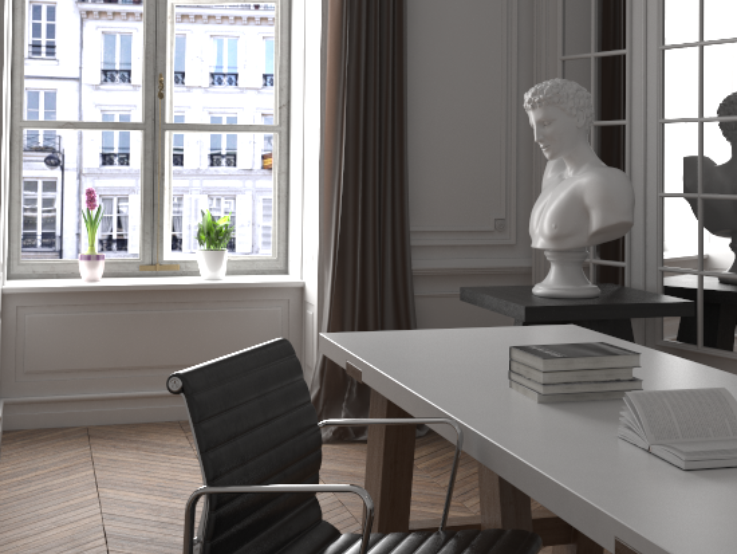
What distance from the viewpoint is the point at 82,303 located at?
19.6 feet

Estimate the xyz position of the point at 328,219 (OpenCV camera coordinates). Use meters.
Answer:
(-0.19, -0.28, 5.77)

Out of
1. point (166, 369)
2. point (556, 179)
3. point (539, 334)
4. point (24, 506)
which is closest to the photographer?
point (539, 334)

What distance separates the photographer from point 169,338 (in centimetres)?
609

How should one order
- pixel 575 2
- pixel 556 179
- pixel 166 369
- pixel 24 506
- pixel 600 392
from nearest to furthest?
pixel 600 392 < pixel 24 506 < pixel 556 179 < pixel 575 2 < pixel 166 369

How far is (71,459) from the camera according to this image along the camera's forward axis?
5354mm

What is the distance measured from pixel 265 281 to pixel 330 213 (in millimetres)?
616

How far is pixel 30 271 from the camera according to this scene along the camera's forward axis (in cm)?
618

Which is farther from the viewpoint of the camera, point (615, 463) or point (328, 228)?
point (328, 228)

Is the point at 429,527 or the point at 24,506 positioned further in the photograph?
the point at 24,506

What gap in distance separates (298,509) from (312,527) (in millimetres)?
65

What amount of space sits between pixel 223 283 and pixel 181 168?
3297 mm

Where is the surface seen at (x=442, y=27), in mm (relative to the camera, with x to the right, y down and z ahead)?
(379, -1270, 5948)

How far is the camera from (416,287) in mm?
6042

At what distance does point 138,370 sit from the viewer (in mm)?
6067

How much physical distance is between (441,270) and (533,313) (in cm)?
140

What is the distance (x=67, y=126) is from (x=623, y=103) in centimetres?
284

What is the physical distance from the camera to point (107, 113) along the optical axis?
9.01 metres

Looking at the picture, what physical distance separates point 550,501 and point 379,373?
43.6 inches

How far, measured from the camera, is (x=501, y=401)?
280cm

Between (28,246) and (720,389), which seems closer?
(720,389)

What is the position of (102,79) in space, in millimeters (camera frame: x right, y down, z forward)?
(-2019, -1494, 8967)

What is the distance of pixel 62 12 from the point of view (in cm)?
882
